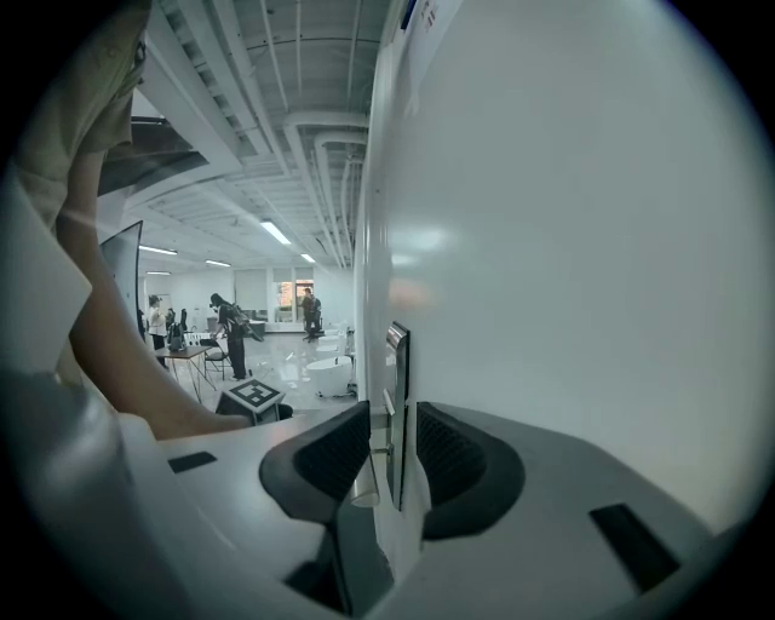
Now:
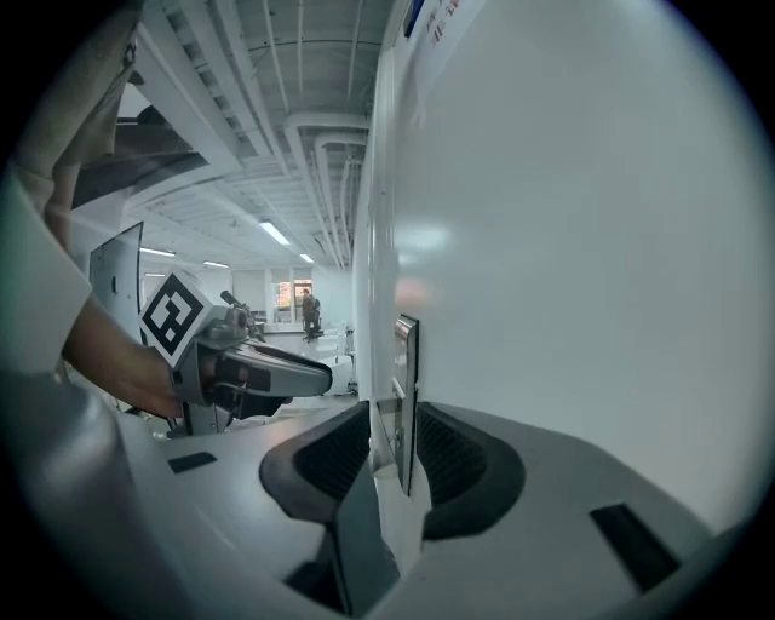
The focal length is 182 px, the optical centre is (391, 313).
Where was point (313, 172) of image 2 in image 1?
[313, 171]
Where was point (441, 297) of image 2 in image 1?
[433, 303]
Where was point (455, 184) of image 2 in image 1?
[449, 174]
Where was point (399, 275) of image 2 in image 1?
[392, 276]
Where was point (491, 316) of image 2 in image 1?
[487, 332]
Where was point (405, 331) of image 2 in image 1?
[396, 340]
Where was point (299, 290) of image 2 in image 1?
[301, 289]
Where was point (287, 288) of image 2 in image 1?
[289, 288]
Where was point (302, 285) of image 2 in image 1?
[303, 284]
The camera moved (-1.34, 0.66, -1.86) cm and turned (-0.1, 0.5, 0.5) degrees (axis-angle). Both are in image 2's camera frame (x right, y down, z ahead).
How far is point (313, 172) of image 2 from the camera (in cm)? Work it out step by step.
Match in image 1: (313, 171)
Lens distortion: too large to triangulate
Estimated depth ≈ 130.3 cm
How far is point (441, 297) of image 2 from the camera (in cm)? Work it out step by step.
Match in image 1: (433, 303)
Lens distortion: small
With the camera's turn undone = (433, 303) rotated by (0.1, -0.5, -0.5) degrees = (431, 302)
Shift in x = 431 - 441 = -10 px
Pixels from centre = 431 - 391 = 40 px
Depth = (focal length · move right - pixels from centre · move ahead) / shift = (182 · (-1.34) - 40 · (-1.86)) / (-10) = (-243.88 - (-74.4)) / (-10) = -169.48 / (-10) = 16.9 cm
